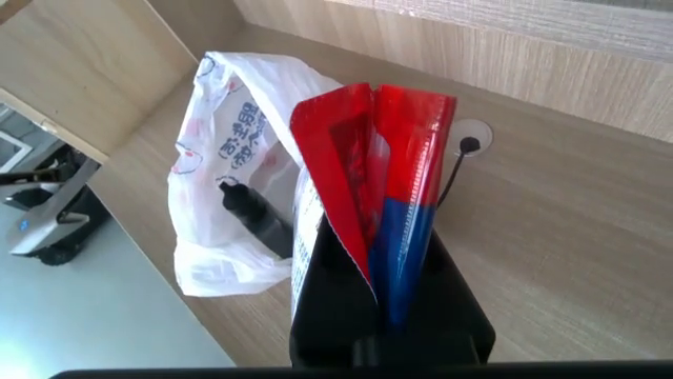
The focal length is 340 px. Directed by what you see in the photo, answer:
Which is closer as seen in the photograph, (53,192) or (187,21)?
(187,21)

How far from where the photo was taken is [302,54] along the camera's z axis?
2.163 feet

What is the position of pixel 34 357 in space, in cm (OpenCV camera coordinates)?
(-128.1, 71.7, 144.2)

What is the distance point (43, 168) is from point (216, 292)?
5.909 feet

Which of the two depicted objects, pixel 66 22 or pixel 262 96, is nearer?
pixel 262 96

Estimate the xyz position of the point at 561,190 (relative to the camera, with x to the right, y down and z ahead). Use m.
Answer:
(0.247, 0.002, 0.378)

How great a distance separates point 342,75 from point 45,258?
172.8 centimetres

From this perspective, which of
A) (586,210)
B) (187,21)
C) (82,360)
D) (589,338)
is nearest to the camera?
(589,338)

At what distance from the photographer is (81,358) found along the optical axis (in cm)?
136.8

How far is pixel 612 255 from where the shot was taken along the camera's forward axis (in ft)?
1.09

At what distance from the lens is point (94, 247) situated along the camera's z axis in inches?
65.19

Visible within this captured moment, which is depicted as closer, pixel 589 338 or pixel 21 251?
pixel 589 338

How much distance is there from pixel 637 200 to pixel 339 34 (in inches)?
18.65

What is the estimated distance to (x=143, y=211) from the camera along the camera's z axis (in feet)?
1.91

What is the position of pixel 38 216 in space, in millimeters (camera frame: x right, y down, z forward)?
(-1314, 126, 1497)

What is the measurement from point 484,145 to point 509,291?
18.0cm

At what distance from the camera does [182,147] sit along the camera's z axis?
0.50 metres

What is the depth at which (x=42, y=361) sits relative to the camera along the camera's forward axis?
1417 mm

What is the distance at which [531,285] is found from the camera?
0.34 metres

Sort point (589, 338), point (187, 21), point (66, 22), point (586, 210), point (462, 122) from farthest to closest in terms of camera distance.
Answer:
point (187, 21) > point (66, 22) > point (462, 122) > point (586, 210) > point (589, 338)

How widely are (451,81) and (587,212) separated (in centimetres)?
24.7

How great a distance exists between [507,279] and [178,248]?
14.74 inches

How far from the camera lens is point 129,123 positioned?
2.347ft
